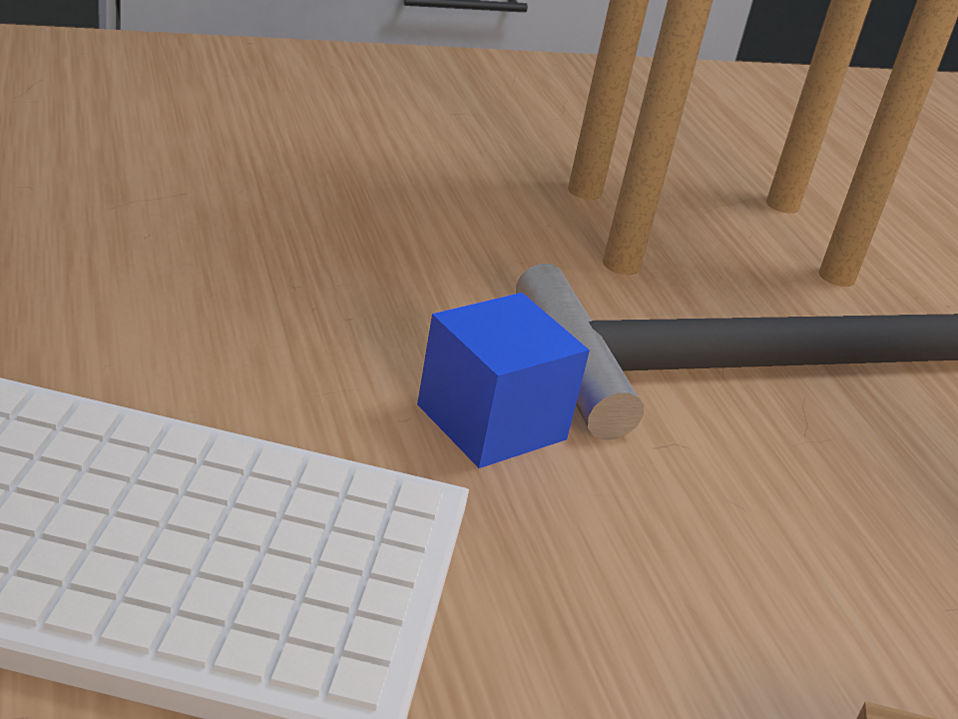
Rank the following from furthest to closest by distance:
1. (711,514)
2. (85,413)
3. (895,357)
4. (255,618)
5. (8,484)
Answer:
(895,357) → (711,514) → (85,413) → (8,484) → (255,618)

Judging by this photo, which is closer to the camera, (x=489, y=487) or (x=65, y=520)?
(x=65, y=520)

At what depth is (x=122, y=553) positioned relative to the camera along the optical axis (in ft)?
1.418

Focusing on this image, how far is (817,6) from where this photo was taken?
13.481 ft

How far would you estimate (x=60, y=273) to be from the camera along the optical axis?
0.600 metres

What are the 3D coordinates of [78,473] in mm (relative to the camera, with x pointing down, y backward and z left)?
(43, -465, 151)

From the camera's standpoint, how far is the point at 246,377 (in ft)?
1.820

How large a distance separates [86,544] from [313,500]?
0.275 ft

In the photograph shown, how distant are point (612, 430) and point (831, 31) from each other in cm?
31.7

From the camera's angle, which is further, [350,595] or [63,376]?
[63,376]

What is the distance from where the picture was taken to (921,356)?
64.8 cm

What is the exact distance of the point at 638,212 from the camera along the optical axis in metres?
0.667

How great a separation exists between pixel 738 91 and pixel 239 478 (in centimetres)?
62.1

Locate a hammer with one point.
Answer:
[720, 346]

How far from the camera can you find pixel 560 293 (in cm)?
60.8

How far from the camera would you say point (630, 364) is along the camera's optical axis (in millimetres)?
596

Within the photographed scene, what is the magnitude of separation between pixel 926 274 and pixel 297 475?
1.457 ft

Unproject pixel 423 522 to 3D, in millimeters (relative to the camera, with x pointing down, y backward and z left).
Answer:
(62, -469, 21)
